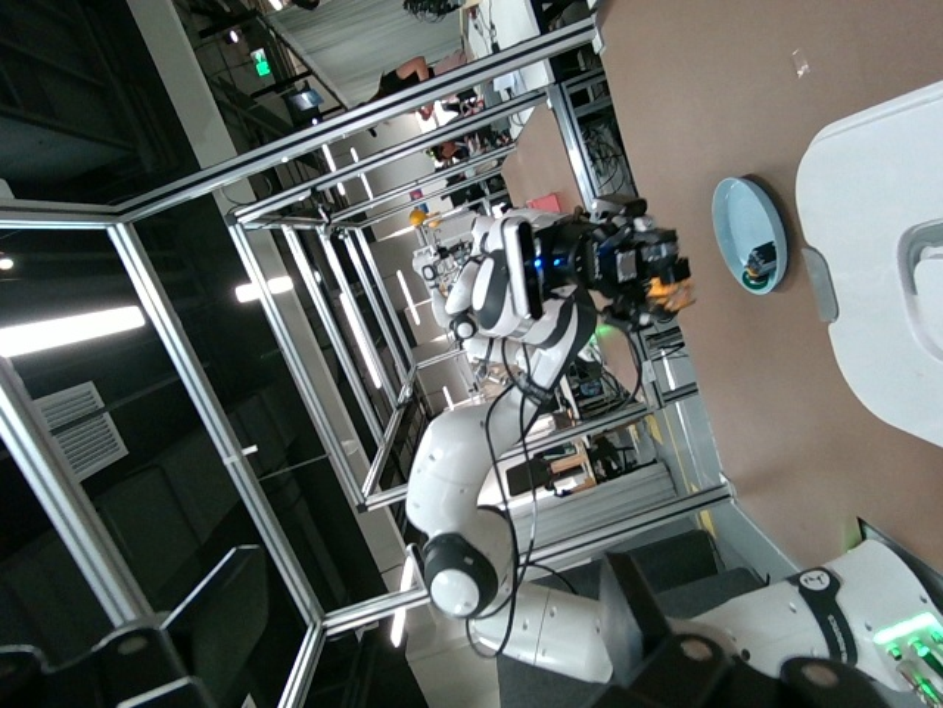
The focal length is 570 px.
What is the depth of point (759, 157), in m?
0.772
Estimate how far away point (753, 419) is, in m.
1.122
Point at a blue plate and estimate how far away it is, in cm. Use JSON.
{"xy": [750, 235], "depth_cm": 85.1}
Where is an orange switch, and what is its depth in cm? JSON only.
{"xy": [678, 292], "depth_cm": 52.4}
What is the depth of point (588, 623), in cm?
72.3
